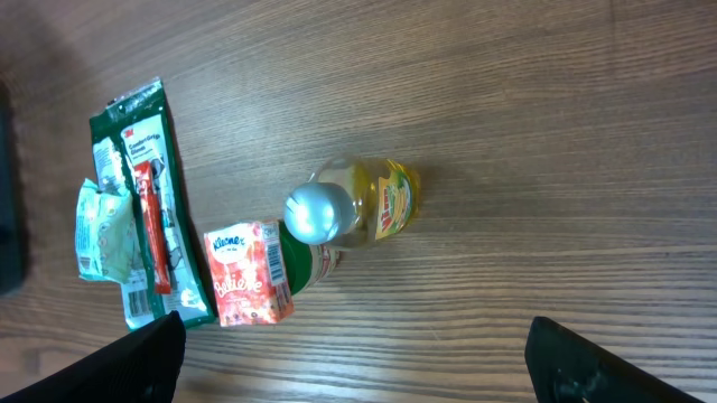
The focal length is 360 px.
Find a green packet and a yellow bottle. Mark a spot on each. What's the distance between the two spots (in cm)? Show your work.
Green packet: at (132, 141), depth ≈ 42.7 cm
Yellow bottle: at (354, 205), depth ≈ 19.5 cm
Difference across the image ≈ 27.3 cm
Depth difference = 42.7 - 19.5 = 23.2 cm
Distance = sqrt(difference across the image^2 + depth difference^2) = sqrt(27.3^2 + 23.2^2) = 35.8 cm
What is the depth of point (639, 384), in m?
0.061
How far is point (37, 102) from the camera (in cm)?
51.3
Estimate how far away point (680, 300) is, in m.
0.258
